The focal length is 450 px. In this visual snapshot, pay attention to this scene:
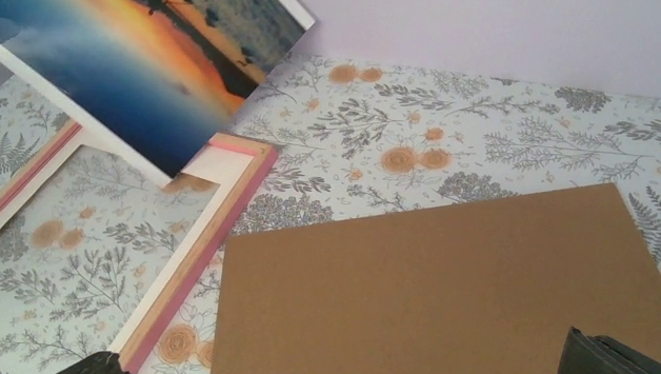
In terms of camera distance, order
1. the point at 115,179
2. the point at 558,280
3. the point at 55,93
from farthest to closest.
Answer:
1. the point at 115,179
2. the point at 55,93
3. the point at 558,280

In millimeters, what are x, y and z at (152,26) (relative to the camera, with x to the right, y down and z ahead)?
(-212, -189, 550)

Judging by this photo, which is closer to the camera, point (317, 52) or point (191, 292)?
point (191, 292)

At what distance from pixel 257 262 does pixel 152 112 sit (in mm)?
234

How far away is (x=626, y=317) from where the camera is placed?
0.362 m

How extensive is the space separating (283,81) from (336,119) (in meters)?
0.120

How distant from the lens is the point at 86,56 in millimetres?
521

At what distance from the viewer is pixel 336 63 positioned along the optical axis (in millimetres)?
655

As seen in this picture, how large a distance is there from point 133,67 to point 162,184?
0.462ft

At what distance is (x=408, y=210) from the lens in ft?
1.552

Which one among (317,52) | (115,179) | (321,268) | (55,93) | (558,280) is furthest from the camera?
(317,52)

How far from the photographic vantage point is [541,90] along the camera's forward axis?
1.788 feet

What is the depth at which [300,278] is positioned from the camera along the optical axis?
447 mm

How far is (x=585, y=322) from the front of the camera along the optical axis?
1.202 feet

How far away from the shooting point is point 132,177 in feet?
1.948

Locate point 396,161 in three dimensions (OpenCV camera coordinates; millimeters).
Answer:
(75, -28, 520)

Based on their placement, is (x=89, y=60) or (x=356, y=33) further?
(x=356, y=33)

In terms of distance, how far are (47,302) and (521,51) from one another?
610mm

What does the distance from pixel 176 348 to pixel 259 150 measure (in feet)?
0.795

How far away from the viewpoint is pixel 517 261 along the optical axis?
0.412 metres

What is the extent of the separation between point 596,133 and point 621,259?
158 mm

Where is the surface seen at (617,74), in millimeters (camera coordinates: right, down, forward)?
(320, -125, 504)
